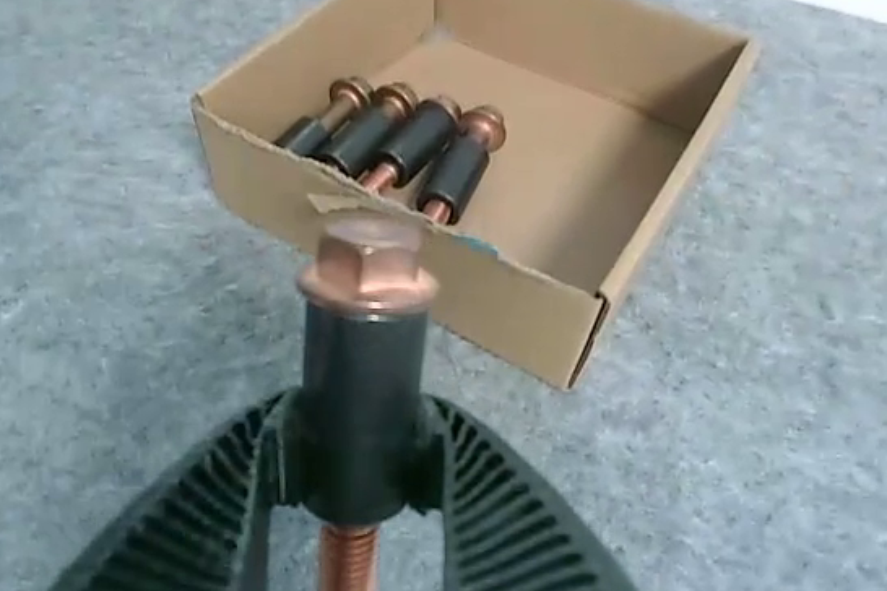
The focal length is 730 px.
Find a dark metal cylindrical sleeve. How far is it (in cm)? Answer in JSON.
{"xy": [457, 171], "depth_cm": 27.9}
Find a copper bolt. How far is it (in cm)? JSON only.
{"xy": [350, 93], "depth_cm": 30.7}
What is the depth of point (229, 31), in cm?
36.3
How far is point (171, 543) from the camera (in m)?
0.087
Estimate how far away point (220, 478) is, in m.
0.099
